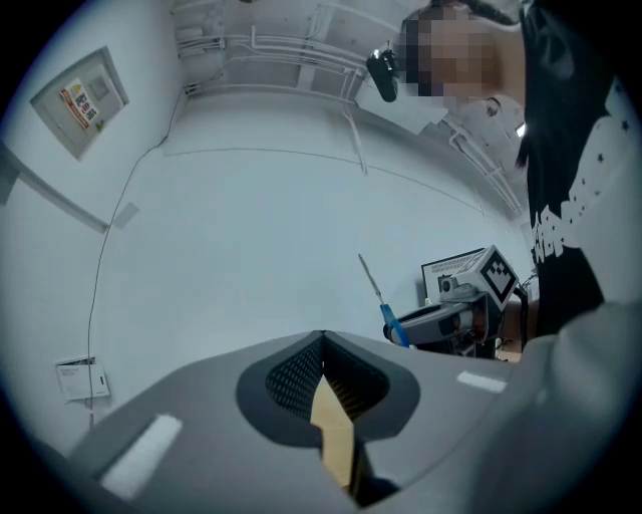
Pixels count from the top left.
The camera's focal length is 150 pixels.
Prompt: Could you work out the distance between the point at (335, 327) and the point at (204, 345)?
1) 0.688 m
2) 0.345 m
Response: 1

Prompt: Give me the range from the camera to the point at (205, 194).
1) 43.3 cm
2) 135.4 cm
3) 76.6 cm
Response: 3

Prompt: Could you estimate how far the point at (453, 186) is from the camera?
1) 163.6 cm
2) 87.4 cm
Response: 1

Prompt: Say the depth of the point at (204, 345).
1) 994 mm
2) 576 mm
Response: 2

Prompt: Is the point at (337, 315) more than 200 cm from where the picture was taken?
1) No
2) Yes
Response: 1

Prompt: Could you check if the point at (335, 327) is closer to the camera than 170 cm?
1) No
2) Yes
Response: 2

